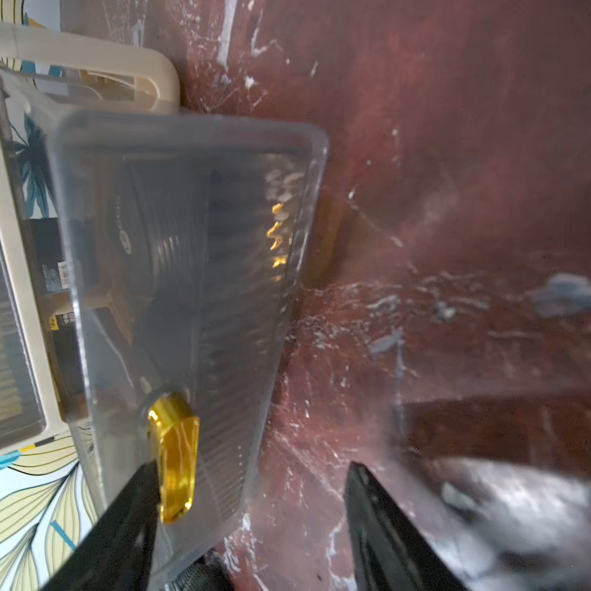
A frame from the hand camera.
Do you know how far the fingertips are from the gold handle seen at (174,423)?
A. 2.7 centimeters B. 1.7 centimeters
Answer: A
